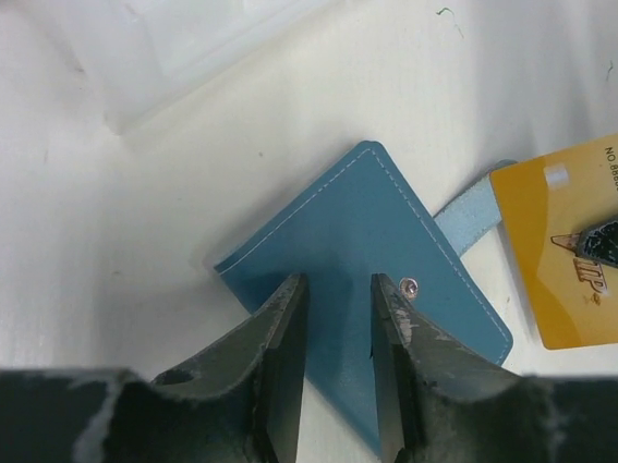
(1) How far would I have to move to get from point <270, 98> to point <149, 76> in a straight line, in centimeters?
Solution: 6.2cm.
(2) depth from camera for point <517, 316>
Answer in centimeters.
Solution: 21.0cm.
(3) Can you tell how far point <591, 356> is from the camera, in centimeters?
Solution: 23.2cm.
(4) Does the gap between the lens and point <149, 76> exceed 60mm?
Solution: Yep.
